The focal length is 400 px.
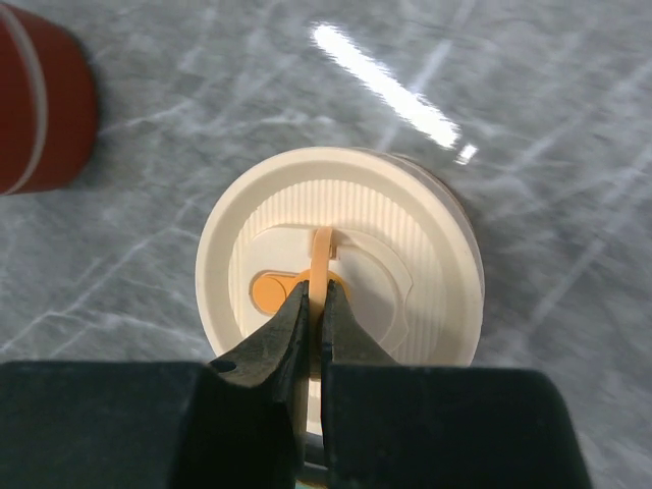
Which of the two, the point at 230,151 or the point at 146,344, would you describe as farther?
the point at 146,344

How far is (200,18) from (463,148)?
0.163 m

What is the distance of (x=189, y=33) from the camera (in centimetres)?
22.8

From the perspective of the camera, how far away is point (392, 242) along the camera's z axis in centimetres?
14.6

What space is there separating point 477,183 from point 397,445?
6.97 inches

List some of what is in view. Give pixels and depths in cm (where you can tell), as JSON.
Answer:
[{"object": "orange ring handle", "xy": [323, 256]}, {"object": "ribbed lid", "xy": [428, 265], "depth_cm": 14.4}, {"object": "red round container", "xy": [41, 102], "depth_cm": 22.0}]

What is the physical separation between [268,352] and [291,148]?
155 millimetres

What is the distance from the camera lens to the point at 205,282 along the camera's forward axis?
0.552ft

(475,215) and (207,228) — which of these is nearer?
(207,228)

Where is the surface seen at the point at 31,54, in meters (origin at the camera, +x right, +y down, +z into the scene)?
(-0.165, -0.102, 0.216)

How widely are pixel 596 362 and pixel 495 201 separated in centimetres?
8.8

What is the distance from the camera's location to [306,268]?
6.09 inches

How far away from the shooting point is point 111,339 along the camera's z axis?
0.964 feet

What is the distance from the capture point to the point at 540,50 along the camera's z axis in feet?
0.563

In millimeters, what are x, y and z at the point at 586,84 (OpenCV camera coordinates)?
(107, -67, 168)

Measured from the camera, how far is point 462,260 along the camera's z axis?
13.4cm

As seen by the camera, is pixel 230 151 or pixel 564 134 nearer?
pixel 564 134

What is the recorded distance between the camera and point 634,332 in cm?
17.7
